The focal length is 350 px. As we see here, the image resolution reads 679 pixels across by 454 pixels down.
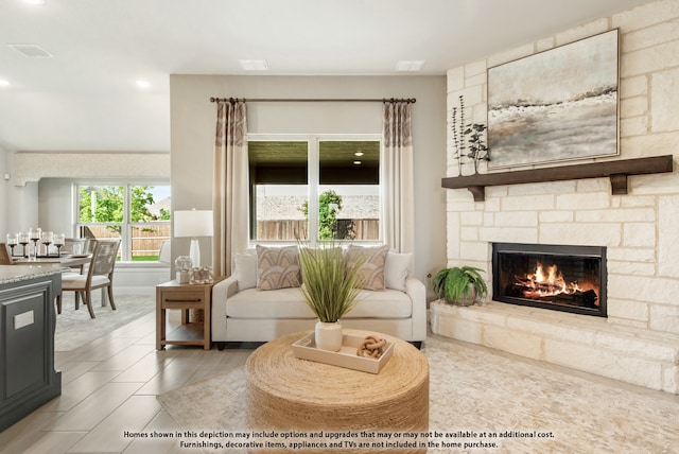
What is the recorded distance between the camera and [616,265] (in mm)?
2795

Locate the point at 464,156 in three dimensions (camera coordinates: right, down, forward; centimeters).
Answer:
(132, -75, 365)

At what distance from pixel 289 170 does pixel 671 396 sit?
3.80 meters

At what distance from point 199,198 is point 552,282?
12.3ft

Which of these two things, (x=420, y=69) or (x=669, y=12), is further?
(x=420, y=69)

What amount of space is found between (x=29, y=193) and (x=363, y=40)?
605 centimetres

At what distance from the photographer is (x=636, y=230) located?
2.71 m

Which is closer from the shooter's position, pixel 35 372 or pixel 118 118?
pixel 35 372

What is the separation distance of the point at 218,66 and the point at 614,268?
4206mm

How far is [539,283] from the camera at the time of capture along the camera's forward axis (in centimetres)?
333

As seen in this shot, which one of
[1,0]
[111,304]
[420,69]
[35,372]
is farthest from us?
[111,304]

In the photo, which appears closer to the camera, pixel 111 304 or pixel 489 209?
pixel 489 209

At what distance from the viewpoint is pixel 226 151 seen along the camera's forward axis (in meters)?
3.90

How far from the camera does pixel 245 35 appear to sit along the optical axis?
10.1ft

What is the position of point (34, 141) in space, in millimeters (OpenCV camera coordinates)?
(-4780, -1338, 5410)

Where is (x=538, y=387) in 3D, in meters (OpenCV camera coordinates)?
(1.35, 1.09, 2.35)

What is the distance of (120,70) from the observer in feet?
12.4

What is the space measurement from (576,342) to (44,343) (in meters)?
3.70

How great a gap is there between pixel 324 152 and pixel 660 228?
10.4 feet

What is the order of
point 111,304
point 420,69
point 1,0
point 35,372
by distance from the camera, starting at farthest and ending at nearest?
point 111,304 > point 420,69 > point 1,0 > point 35,372

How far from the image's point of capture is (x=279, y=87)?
13.0 feet

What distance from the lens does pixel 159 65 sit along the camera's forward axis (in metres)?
3.67

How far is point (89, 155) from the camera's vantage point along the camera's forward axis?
556 cm
